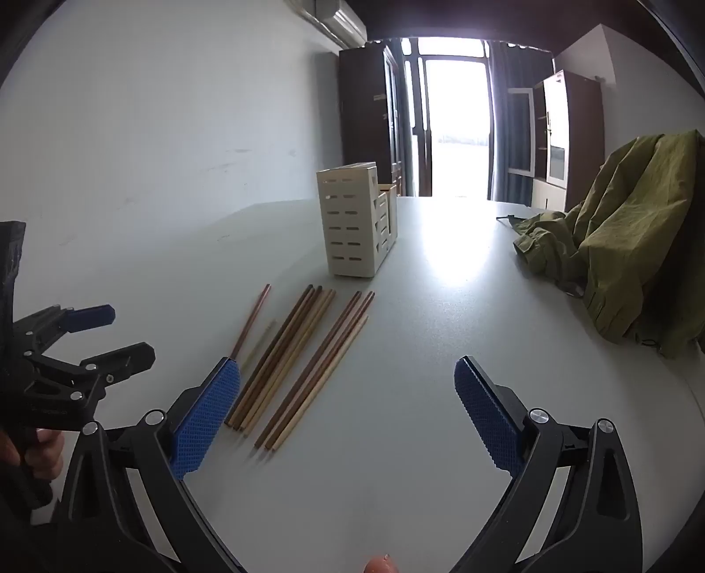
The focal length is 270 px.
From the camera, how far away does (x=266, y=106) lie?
1.150m

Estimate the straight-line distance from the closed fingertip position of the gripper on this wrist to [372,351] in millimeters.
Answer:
144

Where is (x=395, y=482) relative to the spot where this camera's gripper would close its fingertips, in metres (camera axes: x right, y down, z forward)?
(0.027, 0.092, 0.018)

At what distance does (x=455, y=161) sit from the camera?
9.522 feet

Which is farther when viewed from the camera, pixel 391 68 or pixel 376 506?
pixel 391 68

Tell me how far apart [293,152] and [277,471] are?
167.7cm

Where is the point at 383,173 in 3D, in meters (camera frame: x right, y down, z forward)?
(0.267, -1.034, 2.236)

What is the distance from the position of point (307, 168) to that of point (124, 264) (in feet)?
4.489

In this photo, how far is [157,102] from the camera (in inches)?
22.77

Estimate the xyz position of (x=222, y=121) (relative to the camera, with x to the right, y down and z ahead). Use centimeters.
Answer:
(-56.5, -72.8, 90.5)

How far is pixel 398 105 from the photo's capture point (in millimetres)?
2457

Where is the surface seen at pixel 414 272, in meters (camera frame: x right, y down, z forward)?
(0.096, -0.028, 0.418)

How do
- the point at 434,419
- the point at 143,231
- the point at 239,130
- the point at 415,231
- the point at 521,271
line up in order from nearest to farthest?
the point at 434,419 < the point at 521,271 < the point at 415,231 < the point at 143,231 < the point at 239,130

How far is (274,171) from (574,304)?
57.27 inches

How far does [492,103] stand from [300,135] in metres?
2.289

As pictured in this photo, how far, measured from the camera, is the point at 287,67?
1.217m

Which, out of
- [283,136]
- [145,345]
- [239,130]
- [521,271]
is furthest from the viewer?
[283,136]

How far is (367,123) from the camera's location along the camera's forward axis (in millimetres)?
2025

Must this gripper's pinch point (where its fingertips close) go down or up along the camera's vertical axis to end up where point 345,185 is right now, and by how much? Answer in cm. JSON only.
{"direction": "up", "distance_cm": 17.6}

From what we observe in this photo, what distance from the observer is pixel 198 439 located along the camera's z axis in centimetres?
6.8

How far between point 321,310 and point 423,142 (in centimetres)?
325.1

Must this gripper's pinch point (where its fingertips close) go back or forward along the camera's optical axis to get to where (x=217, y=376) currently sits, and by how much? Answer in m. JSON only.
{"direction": "back", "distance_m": 0.040}

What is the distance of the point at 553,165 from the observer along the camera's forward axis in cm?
173.3

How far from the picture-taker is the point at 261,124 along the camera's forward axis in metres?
1.153

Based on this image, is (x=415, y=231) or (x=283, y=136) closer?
(x=415, y=231)

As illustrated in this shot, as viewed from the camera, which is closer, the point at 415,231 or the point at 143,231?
the point at 415,231

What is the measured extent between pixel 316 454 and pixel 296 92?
6.137 ft
